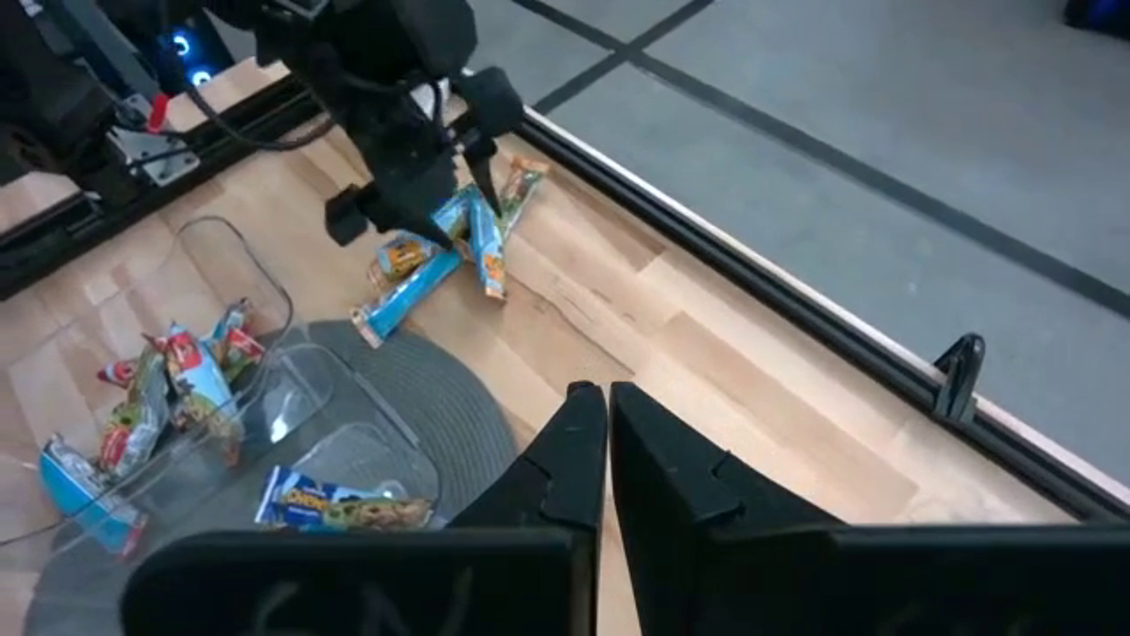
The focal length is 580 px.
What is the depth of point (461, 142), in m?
0.46
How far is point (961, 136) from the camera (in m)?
1.74
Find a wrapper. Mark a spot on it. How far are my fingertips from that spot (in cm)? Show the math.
Where the fingertips would meet: at (617, 411), depth ≈ 10.9 cm
Wrapper: at (382, 315), depth ≈ 50.6 cm
Forward = object depth - fingertip depth = 50.6 - 10.9 = 39.7 cm
Right of the fingertips ≈ -16.8 cm
Down from the fingertips ≈ -1.7 cm
Distance = √(forward² + right² + down²) = √(39.7² + (-16.8)² + (-1.7)²) = 43.1 cm
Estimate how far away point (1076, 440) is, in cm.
122.1
